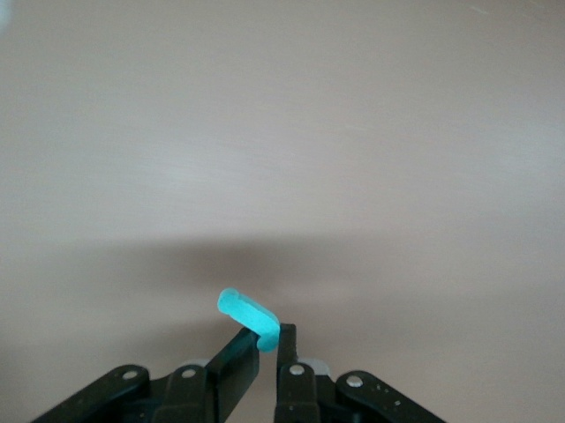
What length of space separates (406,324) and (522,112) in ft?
0.60

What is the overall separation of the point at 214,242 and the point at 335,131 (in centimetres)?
10.8

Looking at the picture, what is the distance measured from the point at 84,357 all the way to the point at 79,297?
0.04m

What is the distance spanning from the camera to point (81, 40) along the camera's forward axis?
20.3 centimetres

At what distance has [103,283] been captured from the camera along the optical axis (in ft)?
0.67

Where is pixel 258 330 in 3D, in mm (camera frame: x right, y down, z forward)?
(-11, 48, 142)

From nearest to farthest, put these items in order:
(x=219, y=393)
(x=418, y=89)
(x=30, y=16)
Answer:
1. (x=219, y=393)
2. (x=30, y=16)
3. (x=418, y=89)

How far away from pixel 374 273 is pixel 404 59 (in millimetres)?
152

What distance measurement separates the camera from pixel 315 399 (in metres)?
0.10

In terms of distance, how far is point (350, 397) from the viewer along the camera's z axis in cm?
10.3

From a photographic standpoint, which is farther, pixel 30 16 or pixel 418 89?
pixel 418 89

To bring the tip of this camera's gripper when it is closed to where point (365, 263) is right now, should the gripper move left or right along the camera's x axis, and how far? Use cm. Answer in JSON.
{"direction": "right", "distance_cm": 6.6}

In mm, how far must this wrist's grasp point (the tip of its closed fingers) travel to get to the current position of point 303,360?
41

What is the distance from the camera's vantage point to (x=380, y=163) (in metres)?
0.24

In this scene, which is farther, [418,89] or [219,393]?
[418,89]

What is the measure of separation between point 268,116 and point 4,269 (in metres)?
0.18

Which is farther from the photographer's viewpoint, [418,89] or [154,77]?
[418,89]

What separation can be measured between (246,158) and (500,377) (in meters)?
0.25

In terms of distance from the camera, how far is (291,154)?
0.23 meters

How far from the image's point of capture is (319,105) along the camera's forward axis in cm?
22.8

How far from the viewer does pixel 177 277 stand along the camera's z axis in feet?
0.70

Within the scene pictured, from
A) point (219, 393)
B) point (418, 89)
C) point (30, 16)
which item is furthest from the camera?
point (418, 89)

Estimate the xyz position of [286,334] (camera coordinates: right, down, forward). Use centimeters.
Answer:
(0.1, 5.1, 14.7)

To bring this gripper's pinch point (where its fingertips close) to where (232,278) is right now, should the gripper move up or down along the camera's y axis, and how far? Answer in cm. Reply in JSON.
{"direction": "up", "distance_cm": 2.2}

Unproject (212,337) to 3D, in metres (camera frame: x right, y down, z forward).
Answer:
(-0.046, 0.077, 0.216)

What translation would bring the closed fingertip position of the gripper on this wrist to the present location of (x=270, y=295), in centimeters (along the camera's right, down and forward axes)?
(0.1, -1.0, 5.8)

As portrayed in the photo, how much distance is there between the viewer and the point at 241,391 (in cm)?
13.6
